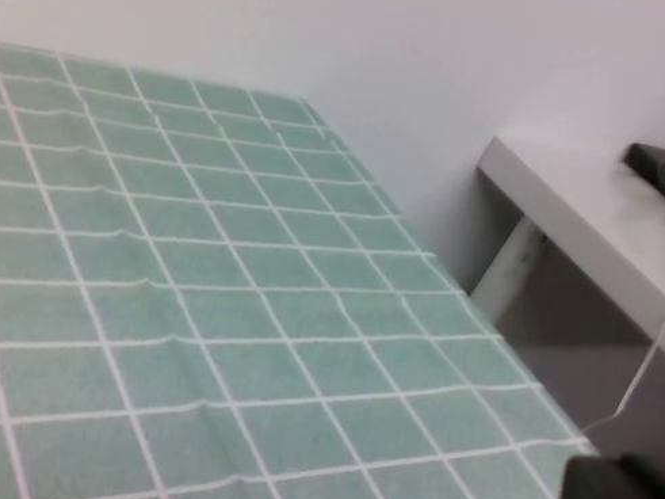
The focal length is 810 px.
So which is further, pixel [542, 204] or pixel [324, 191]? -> Pixel [542, 204], by depth.
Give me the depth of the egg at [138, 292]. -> I don't see an egg.
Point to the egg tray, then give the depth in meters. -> I can't spot any egg tray.
